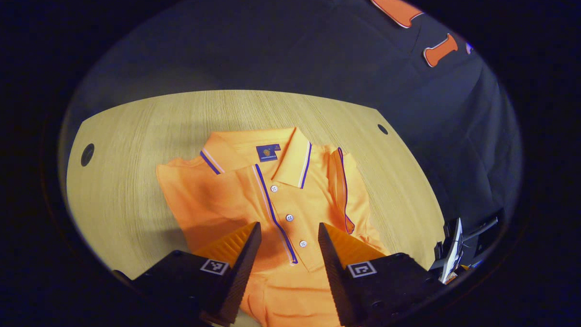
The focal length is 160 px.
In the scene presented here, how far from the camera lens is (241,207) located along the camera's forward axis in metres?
0.169

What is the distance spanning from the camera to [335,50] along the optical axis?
0.246 meters

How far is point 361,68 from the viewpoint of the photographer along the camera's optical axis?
0.308m

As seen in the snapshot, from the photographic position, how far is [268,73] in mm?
282

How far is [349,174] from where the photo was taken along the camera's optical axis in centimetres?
25.0

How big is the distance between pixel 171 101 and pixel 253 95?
186mm

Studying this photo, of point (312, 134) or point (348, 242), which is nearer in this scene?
point (348, 242)

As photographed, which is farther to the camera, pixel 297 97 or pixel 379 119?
pixel 379 119

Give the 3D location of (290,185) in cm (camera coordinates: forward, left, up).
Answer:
(21.3, 0.1, -3.4)

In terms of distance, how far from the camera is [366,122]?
1.493 feet

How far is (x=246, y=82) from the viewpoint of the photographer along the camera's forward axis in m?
0.289

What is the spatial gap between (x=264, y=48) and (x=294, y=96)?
0.175m

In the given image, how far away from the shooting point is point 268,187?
0.651 ft

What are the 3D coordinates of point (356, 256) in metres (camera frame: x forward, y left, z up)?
(0.078, -0.044, -0.070)

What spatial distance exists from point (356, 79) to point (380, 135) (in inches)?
8.68

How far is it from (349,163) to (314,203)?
0.369ft

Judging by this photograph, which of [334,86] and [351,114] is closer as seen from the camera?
[334,86]
